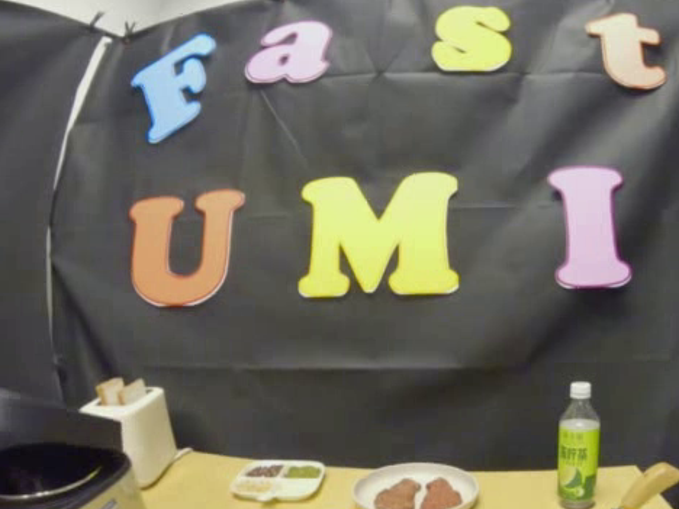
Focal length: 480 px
Q1. From the camera, how far is the point at 189,276 in cm?
A1. About 107.6 centimetres.

Q2. Any idea how far the point at 189,276 is from the point at 247,93 in cm?
A2. About 52.7 centimetres.

Q3. Tell me the distance between the camera and the point at 575,344. I need it in cm.
A3. About 84.8 centimetres.

Q4. Tell me how far into the scene the point at 196,215 sits, measured from the camera. I need it in cm.
A4. About 110.5 centimetres.

Q5. What is the distance between the camera and the point at 314,181 in cm?
A5. About 106.2 centimetres.

Q6. How much distance separates the camera from the point at 247,93 in cm?
A6. About 112.5 centimetres.

